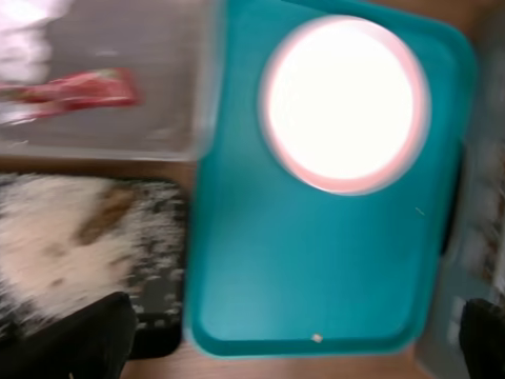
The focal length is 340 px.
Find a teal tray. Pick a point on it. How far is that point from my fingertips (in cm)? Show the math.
Where the fingertips would meet: pixel (294, 311), depth ≈ 9.5 cm
Teal tray: pixel (312, 264), depth ≈ 41.1 cm
Forward = object depth − fingertip depth = 41.1 − 9.5 = 31.6 cm
Right of the fingertips ≈ 1.9 cm
Down from the fingertips ≈ 5.6 cm
Straight-line distance = √(forward² + right² + down²) = √(31.6² + 1.9² + 5.6²) = 32.1 cm
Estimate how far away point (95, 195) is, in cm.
33.8
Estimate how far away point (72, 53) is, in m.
0.311
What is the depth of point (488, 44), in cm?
38.9
